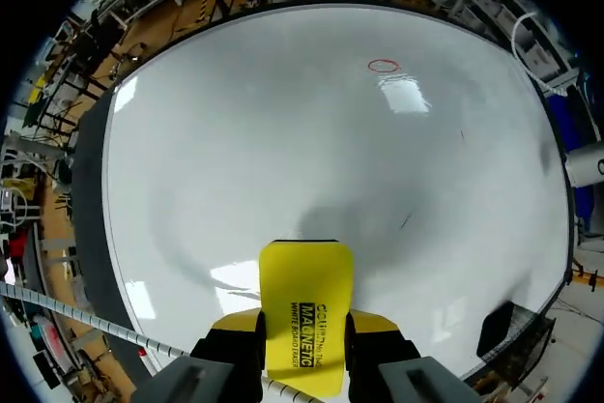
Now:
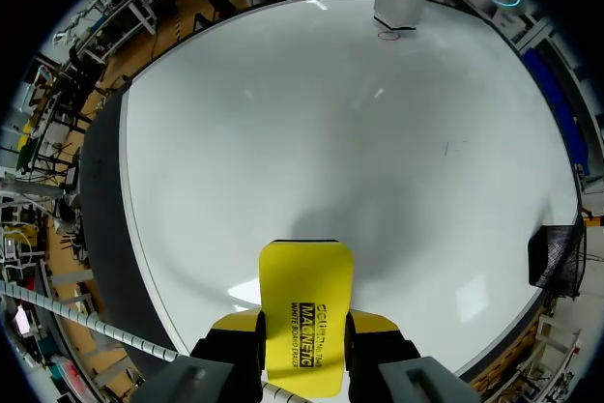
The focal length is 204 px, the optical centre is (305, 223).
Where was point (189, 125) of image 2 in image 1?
[156, 155]
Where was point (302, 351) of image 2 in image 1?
moved
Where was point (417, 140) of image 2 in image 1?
[370, 210]
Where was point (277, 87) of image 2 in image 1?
[234, 129]
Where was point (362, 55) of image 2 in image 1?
[339, 92]
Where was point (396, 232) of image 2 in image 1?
hidden
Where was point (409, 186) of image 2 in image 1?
hidden
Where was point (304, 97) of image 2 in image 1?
[257, 145]
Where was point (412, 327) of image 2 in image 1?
hidden
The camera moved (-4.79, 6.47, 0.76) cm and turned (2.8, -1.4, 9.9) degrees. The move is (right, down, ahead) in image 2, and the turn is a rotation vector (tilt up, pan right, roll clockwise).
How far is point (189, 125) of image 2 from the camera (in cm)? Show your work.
Match in image 1: (156, 155)
Lens distortion: too large to triangulate
Depth ≈ 16.8 cm
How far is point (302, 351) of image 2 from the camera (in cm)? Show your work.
Match in image 1: it moved, so can't triangulate
Depth ≈ 9.6 cm
